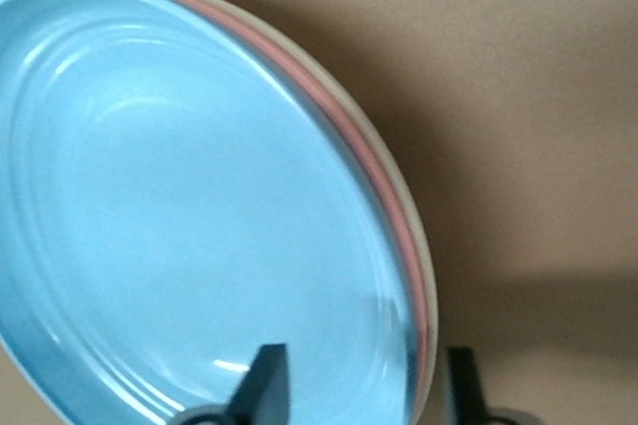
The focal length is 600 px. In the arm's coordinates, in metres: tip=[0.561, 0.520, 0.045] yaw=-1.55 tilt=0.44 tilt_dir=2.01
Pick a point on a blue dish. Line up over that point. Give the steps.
Blue dish: pixel (170, 238)
Spot straight below the gripper: (398, 342)
Offset right in the picture: about -0.091 m
Offset up in the picture: about 0.017 m
Picture right, in the arm's axes = (cos(yaw), sin(yaw)) = (cos(-1.55), sin(-1.55)) = (0.021, -1.000)
Picture up, in the arm's axes = (-sin(yaw), cos(yaw)) = (1.000, 0.021)
Move = offset right * picture right + offset up * picture up = -0.091 * (0.021, -1.000) + 0.017 * (1.000, 0.021) = (0.015, 0.091) m
Goal = tip + move = (0.561, 0.520) + (0.015, 0.091) = (0.576, 0.611) m
Length of the move = sqrt(0.015^2 + 0.091^2) = 0.092 m
Lined up already (within 0.02 m)? 0.092 >= 0.02, so no
